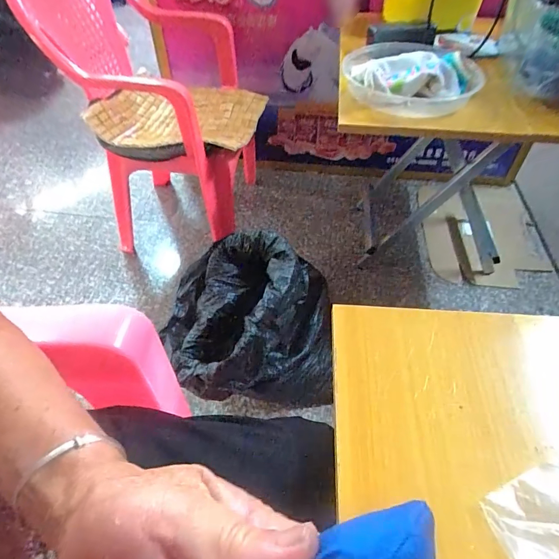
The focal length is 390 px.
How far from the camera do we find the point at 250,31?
1.097m

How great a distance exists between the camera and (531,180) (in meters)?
1.359

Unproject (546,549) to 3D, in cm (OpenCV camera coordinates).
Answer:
(16.7, 16.9, 24.5)

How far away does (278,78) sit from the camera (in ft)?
4.107

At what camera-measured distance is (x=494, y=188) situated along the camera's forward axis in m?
1.389

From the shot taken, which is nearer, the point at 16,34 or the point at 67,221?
the point at 67,221

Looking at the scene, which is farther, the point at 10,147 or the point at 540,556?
the point at 10,147

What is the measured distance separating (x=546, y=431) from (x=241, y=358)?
43.0cm

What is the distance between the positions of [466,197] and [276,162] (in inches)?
26.27

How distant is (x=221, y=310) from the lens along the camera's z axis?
0.733 metres

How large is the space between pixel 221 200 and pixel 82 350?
0.640 metres

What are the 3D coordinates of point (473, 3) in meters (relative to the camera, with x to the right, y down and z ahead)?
(0.407, -0.579, 0.824)

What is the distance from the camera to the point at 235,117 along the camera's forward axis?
1015 millimetres

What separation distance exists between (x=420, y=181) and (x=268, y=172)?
55.2 cm

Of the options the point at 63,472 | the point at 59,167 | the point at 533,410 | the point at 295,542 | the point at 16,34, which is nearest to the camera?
the point at 295,542

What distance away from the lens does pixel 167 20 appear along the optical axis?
109.2 cm

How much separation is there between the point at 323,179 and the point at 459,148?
45.8cm

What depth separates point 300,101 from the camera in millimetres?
1291

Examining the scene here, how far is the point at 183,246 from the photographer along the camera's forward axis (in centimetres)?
119.0

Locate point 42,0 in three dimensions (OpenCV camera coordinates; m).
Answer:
(-0.579, -0.680, 0.957)

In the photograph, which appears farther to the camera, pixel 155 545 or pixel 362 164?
pixel 362 164

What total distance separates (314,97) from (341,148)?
0.634ft

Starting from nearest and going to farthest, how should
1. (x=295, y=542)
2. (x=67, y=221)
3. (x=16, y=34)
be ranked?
(x=295, y=542) → (x=67, y=221) → (x=16, y=34)
